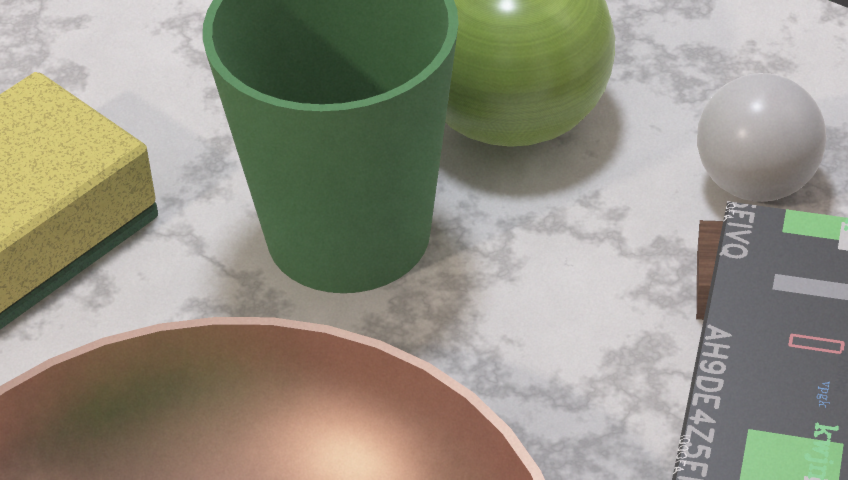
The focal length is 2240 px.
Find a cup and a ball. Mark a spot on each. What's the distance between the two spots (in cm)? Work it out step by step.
Cup: at (340, 158), depth ≈ 67.9 cm
Ball: at (761, 137), depth ≈ 72.8 cm
Gap across the image ≈ 13.5 cm
Depth gap = 72.8 − 67.9 = 4.9 cm
Total distance = √(gap across the image² + depth gap²) = √(13.5² + 4.9²) = 14.4 cm
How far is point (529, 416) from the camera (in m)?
0.70
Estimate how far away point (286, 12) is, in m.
0.72
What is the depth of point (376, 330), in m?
0.72
